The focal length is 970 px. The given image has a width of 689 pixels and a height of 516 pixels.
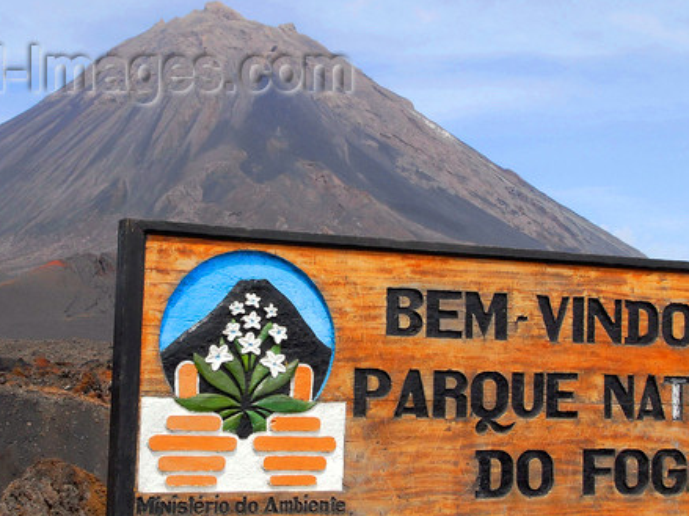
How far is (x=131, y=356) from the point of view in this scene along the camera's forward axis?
311 cm

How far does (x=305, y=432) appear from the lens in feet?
10.8

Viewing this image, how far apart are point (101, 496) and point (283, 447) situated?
7834 millimetres

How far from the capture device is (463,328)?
3590mm

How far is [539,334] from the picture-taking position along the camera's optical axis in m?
3.69

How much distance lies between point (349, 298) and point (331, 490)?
0.66 metres

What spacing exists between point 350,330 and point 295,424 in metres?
0.38

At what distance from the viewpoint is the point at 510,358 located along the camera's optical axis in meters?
3.64

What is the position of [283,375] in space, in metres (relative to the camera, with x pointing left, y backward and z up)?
(0.21, -3.28, -0.40)

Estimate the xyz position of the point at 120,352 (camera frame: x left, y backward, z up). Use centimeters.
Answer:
(73, -311, -30)

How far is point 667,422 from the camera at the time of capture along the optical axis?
382 cm

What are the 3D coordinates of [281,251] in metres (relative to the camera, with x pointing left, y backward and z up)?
(0.22, -3.36, 0.02)

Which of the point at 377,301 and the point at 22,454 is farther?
the point at 22,454

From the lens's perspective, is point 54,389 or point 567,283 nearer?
point 567,283

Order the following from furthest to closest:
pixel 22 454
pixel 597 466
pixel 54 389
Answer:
pixel 54 389, pixel 22 454, pixel 597 466

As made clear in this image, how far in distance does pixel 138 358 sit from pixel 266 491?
62 cm

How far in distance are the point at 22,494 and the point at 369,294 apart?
25.4 ft

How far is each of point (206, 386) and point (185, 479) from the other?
0.31 metres

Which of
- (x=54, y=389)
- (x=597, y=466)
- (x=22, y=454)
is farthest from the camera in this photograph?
(x=54, y=389)

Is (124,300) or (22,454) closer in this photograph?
(124,300)

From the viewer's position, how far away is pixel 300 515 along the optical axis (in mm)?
3276

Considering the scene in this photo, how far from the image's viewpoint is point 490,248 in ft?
11.7

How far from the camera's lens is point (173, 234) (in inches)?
127
